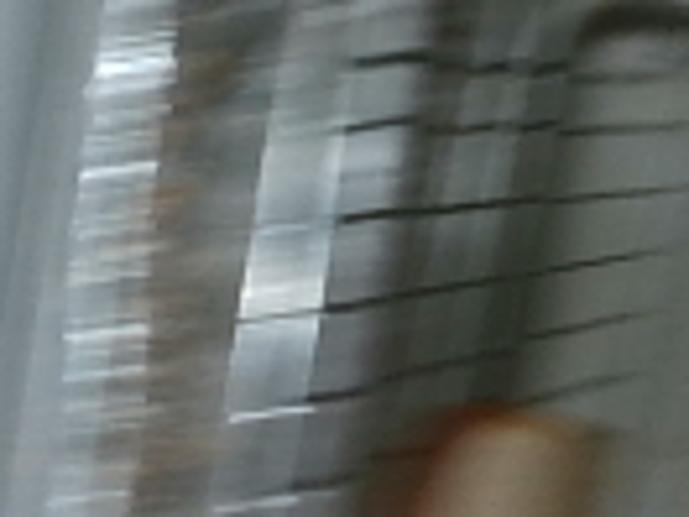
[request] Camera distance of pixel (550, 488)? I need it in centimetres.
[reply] 38.5
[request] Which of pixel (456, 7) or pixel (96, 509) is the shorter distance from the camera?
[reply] pixel (96, 509)
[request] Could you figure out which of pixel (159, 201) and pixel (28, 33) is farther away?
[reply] pixel (159, 201)
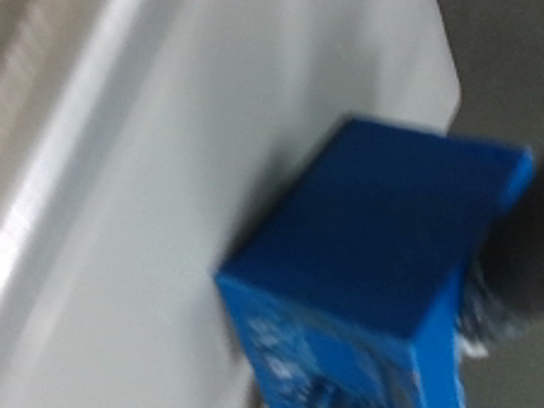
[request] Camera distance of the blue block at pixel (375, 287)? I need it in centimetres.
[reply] 12.2
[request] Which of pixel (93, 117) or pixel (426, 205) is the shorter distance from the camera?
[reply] pixel (93, 117)
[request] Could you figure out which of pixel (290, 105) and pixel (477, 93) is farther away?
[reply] pixel (477, 93)
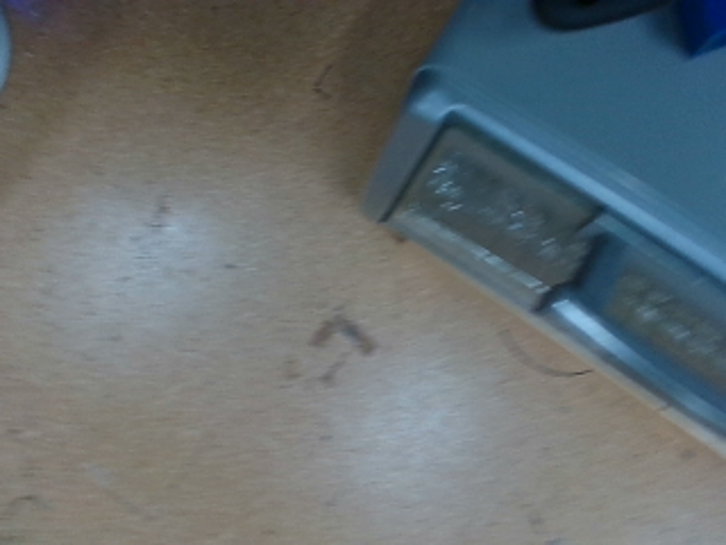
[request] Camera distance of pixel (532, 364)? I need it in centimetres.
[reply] 53.5
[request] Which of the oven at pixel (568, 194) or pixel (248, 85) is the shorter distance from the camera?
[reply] oven at pixel (568, 194)
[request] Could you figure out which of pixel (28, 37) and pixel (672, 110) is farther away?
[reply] pixel (28, 37)
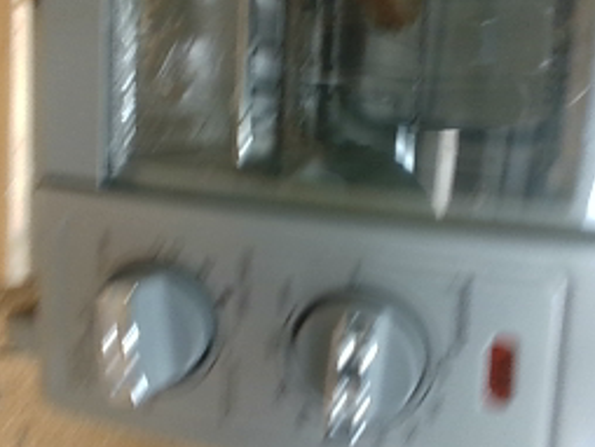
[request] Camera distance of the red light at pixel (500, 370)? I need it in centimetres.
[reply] 19.5
